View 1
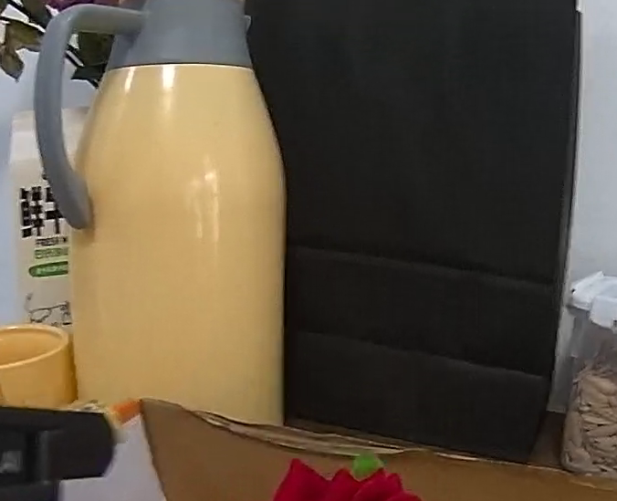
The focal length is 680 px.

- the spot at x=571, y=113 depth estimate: 39.7 cm
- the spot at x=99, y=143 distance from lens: 37.6 cm
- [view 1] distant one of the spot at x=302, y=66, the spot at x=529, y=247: the spot at x=302, y=66
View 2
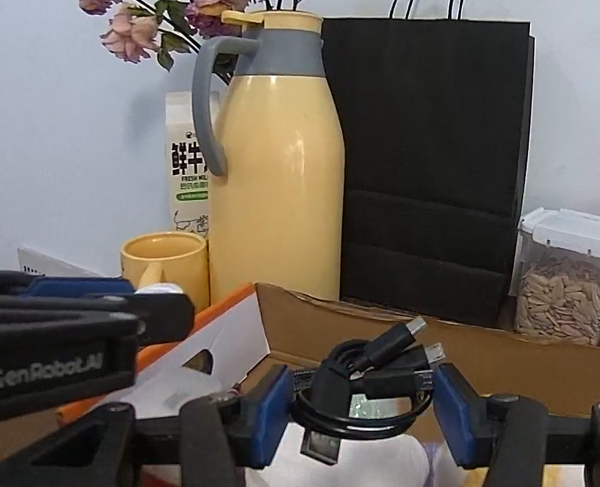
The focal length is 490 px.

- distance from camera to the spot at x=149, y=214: 90.1 cm
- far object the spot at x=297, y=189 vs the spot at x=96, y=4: the spot at x=96, y=4
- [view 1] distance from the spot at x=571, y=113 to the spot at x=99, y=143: 28.2 cm
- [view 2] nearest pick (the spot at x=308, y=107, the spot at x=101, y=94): the spot at x=308, y=107
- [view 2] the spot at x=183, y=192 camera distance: 59.3 cm
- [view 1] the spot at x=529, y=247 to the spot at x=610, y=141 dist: 15.1 cm
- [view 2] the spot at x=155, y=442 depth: 9.1 cm
